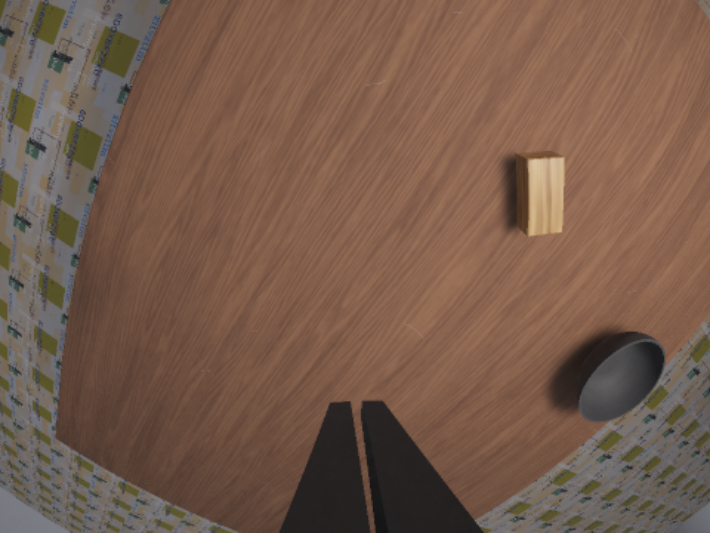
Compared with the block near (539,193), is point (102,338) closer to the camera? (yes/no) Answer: no
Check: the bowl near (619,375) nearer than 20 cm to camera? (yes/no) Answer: no
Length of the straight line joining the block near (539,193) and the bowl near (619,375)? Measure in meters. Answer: Measured point to point, the block near (539,193) and the bowl near (619,375) are 0.292 m apart.
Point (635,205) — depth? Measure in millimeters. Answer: The distance from the camera to point (635,205) is 325 mm.
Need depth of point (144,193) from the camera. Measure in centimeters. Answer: Measured from the camera, point (144,193) is 32.5 cm away.
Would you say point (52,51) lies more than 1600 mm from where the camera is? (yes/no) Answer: no
